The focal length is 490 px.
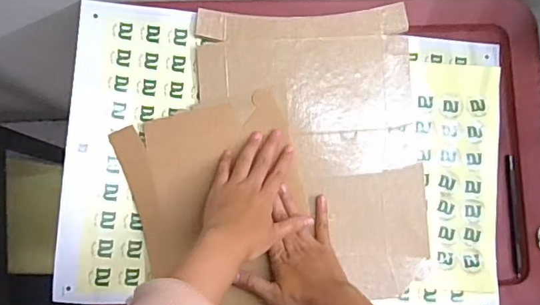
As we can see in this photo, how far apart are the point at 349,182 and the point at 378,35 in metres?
0.175

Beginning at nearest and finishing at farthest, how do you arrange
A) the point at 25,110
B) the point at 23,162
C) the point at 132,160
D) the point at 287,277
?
the point at 287,277
the point at 132,160
the point at 23,162
the point at 25,110

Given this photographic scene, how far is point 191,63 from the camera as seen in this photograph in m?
0.570

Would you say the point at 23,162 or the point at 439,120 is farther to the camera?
the point at 23,162

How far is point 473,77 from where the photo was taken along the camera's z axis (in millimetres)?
576

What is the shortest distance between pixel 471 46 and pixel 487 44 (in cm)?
2.0

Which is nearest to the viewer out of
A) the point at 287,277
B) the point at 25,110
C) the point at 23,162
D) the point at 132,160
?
the point at 287,277

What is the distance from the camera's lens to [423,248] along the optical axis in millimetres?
547

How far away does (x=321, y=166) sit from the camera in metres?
0.558

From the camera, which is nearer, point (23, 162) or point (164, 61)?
point (164, 61)

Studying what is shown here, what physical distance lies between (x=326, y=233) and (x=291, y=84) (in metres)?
0.175

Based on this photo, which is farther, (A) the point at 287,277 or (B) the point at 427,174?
(B) the point at 427,174

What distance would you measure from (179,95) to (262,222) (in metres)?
0.183

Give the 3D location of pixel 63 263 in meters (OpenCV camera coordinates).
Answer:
(-0.216, 0.117, 0.518)

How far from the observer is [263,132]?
554mm

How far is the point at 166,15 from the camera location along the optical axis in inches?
22.49

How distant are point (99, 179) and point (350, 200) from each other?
279 millimetres

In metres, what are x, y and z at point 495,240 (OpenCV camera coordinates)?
(0.262, 0.102, 0.552)

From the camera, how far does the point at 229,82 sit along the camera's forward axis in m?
0.567

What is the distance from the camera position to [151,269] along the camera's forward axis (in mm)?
544

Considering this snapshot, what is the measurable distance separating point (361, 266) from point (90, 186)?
311 millimetres

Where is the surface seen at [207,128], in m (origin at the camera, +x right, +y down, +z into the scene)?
(-0.072, -0.027, 0.561)

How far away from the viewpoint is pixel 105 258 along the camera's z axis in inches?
20.76
